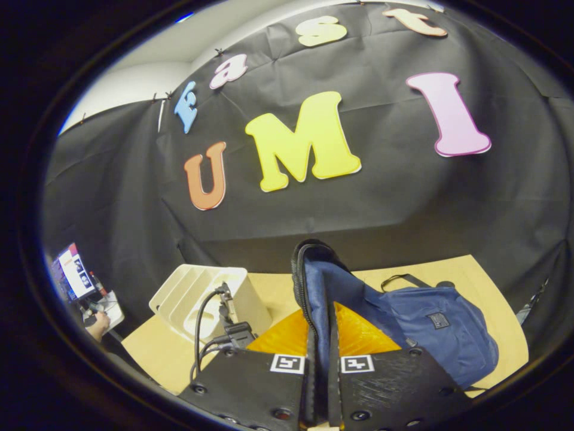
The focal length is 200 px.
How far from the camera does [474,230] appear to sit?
0.368 m

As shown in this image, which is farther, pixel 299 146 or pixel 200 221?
pixel 200 221

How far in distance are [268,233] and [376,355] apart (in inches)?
25.71

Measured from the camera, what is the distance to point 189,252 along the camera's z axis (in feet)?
3.419

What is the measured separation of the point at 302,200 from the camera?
60.5 centimetres

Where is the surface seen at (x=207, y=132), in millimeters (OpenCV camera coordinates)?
(-378, -418, 743)

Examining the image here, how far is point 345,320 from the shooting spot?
102mm

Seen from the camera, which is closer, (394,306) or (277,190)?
(394,306)

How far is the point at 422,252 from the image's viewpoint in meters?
0.482

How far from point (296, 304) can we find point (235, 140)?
2.251ft

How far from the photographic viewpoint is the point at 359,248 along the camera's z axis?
1.833 feet

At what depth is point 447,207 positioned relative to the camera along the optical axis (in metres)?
0.391

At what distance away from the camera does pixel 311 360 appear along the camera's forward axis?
0.203 ft

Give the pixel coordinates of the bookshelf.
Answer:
[202,293]

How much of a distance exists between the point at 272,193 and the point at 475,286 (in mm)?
723

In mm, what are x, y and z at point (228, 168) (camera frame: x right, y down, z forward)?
(-243, -211, 726)

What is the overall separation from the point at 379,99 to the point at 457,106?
0.226 meters

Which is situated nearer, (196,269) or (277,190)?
(196,269)
